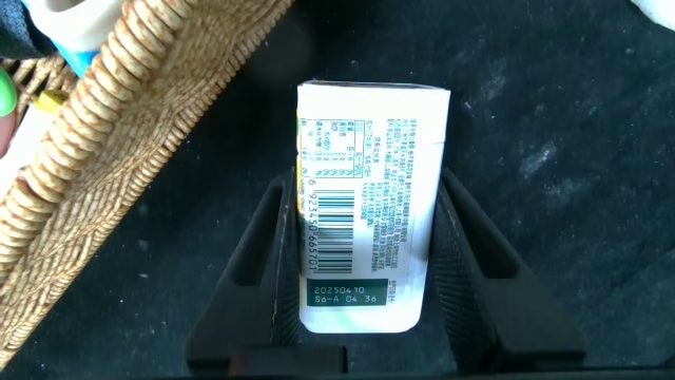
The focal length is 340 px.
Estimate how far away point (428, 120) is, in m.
0.091
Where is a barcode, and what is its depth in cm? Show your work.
Position in the image: (333, 233)
Edge pixels: (314, 231), (352, 231)
Size in pixels = 352 − 314 = 38 px
Physical size ≈ 1.1 cm
Depth = focal length × physical size / size in pixels = 340 × 1.1 / 38 = 9.8 cm
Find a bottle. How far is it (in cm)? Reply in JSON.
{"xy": [76, 21], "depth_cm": 6.3}
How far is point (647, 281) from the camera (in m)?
0.142
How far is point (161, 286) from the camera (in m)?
0.154
